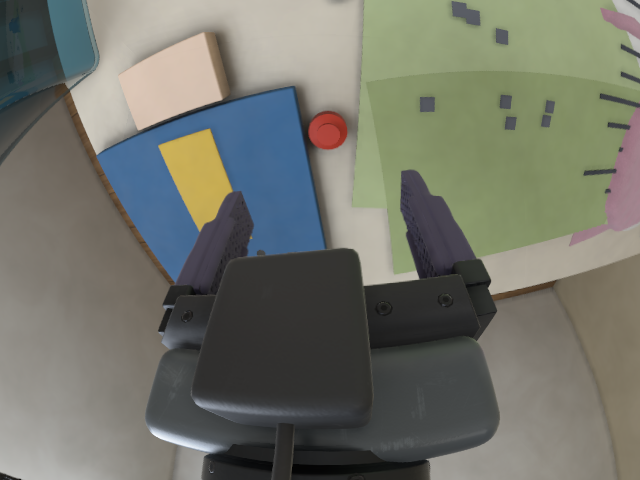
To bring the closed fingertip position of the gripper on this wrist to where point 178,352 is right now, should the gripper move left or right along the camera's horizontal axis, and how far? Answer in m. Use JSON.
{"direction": "left", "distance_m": 0.043}

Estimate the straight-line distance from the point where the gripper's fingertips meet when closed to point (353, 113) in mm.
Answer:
135

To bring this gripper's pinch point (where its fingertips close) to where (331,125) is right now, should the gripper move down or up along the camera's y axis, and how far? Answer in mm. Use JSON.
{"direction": "up", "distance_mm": 82}

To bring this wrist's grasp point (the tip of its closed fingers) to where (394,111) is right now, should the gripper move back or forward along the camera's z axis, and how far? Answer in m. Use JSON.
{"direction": "forward", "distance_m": 0.074}

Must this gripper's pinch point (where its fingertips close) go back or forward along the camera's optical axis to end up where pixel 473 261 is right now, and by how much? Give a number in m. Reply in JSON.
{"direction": "back", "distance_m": 0.073}

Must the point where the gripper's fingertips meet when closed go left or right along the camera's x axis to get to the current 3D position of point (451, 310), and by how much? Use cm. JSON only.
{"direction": "right", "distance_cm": 3.4}

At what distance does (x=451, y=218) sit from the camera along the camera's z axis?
0.343 ft

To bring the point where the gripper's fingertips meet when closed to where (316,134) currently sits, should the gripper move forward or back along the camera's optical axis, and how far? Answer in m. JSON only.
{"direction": "forward", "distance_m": 0.082}

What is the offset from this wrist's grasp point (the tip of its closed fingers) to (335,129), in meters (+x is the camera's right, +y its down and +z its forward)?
(0.013, -0.079, 0.074)

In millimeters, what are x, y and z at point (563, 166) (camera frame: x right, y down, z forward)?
(344, -104, 246)

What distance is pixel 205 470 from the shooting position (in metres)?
0.04

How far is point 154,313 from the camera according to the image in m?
1.47

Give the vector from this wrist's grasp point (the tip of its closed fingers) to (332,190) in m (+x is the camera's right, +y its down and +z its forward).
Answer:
(0.013, -0.033, 0.146)

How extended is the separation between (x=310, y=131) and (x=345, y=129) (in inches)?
1.34

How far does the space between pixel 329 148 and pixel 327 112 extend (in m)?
0.04

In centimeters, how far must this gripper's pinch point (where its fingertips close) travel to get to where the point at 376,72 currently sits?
14.9

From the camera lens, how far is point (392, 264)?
38.5 cm

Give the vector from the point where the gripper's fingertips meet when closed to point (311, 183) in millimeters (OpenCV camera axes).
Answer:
(-10, -35, 120)

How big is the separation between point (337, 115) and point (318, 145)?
0.118ft

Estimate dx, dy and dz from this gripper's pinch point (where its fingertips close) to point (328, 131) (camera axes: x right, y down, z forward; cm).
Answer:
(0.7, -7.7, 7.6)
